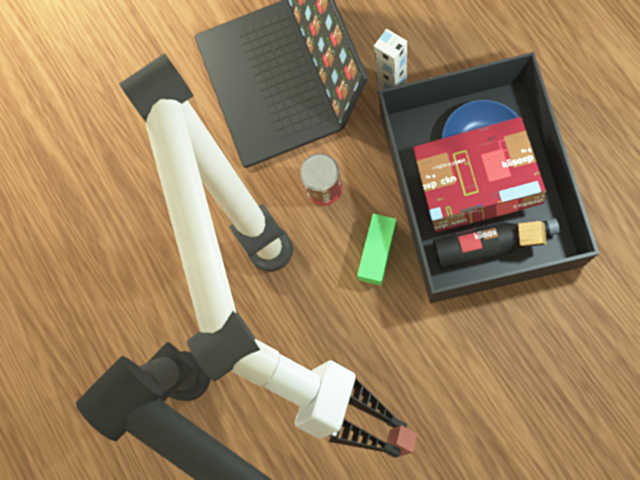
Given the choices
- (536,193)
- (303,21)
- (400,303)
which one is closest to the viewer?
(536,193)

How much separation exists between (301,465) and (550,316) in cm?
54.3

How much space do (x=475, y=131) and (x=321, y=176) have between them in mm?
299

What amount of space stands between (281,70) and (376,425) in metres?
0.74

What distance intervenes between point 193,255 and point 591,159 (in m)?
0.89

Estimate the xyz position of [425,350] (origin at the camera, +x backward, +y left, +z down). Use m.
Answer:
(-1.485, -0.200, 0.209)

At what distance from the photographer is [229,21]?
1.67 metres

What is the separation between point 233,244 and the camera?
61.82 inches

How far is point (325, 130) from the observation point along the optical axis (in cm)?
159.4

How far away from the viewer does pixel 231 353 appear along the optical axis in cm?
101.0

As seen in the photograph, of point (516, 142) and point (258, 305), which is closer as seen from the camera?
point (516, 142)

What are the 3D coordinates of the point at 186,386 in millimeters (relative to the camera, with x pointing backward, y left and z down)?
(-1448, 246, 270)

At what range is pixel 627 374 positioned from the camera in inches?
56.69

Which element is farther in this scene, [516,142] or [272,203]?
[272,203]

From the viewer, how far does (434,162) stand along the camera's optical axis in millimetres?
1461

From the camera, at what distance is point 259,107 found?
162.0 cm

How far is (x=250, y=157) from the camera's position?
159.6cm
